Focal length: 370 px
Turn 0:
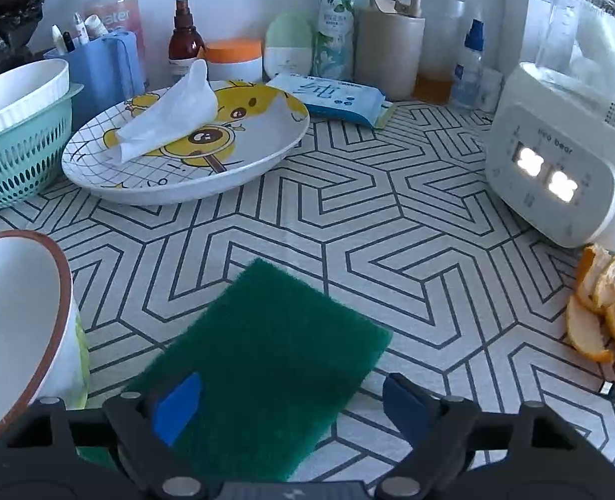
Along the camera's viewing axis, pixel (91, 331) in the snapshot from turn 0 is 17.7 cm out.
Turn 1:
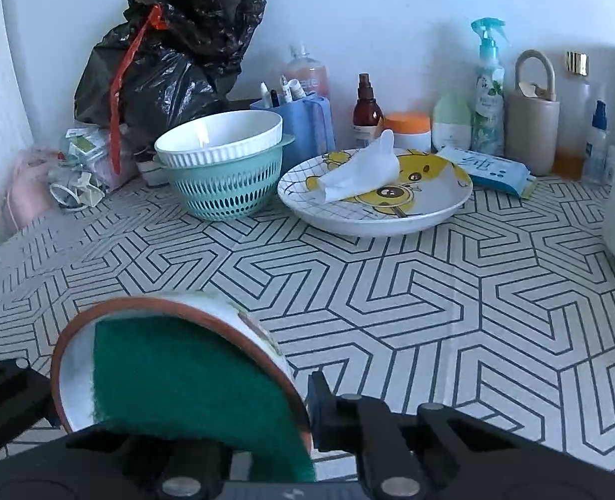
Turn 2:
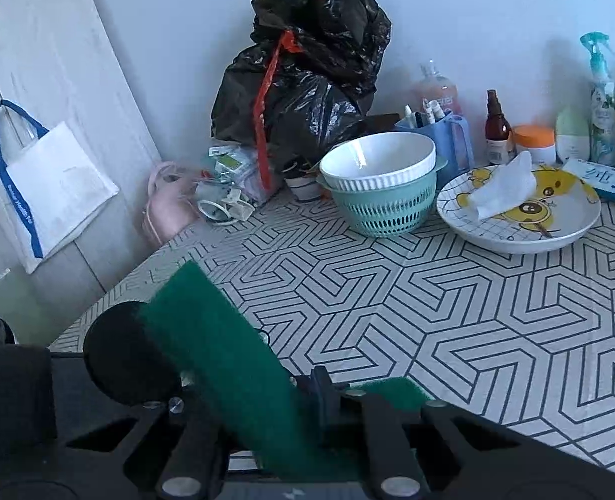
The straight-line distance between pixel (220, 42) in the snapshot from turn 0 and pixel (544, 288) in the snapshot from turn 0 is 43.8 cm.
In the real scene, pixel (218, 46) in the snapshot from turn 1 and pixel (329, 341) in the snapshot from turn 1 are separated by 46.1 cm, point to point.
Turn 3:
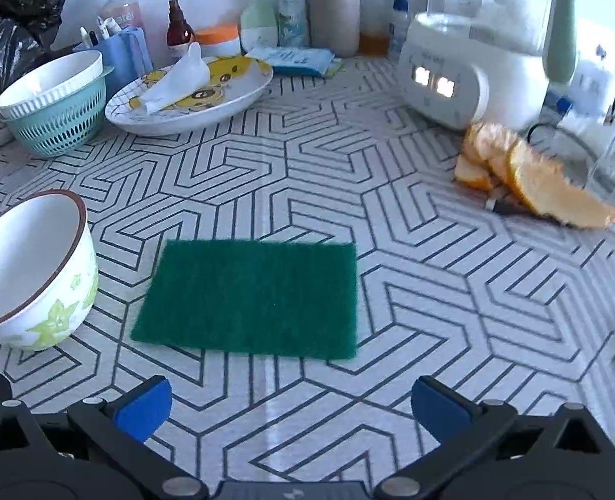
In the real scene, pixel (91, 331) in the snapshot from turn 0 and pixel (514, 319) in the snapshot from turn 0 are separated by 24.4 cm, point to point.
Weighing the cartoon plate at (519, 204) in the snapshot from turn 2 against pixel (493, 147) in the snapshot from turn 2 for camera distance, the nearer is the cartoon plate at (519, 204) in the snapshot from turn 2.
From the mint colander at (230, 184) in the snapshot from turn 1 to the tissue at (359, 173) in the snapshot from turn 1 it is 14.5 cm.
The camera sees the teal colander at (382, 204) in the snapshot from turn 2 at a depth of 41.1 cm.
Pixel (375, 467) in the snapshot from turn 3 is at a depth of 15.9 cm.
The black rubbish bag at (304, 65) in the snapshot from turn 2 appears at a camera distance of 57.4 cm.
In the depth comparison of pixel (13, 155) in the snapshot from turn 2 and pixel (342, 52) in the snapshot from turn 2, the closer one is pixel (342, 52) in the snapshot from turn 2.
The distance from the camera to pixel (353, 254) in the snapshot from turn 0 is 22.7 cm.
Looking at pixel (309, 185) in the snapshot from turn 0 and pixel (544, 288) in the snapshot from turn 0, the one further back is pixel (309, 185) in the snapshot from turn 0.
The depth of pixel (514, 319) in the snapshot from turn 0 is 19.6 cm.
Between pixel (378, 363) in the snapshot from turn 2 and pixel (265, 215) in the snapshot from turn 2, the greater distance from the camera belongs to pixel (265, 215) in the snapshot from turn 2.
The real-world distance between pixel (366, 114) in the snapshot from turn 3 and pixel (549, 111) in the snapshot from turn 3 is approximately 25.9 cm.
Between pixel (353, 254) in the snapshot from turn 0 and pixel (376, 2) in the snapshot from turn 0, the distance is 30.5 cm.
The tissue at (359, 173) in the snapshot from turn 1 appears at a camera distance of 41.2 cm.
